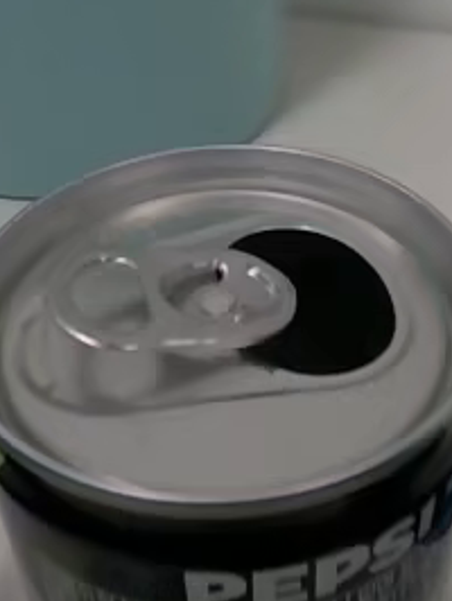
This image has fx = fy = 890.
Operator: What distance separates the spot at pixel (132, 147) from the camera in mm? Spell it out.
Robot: Two hundred eighty-two millimetres
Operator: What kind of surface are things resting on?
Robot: A plain white surface
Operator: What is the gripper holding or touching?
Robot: No gripper fingers are visible in the photo, so it can't be seen holding or touching anything.
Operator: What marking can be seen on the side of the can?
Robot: The word "PEPSI" is printed in light letters on a dark background.
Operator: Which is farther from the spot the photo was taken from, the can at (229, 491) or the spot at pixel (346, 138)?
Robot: The spot at pixel (346, 138)
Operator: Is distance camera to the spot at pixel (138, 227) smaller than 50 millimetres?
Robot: Nope
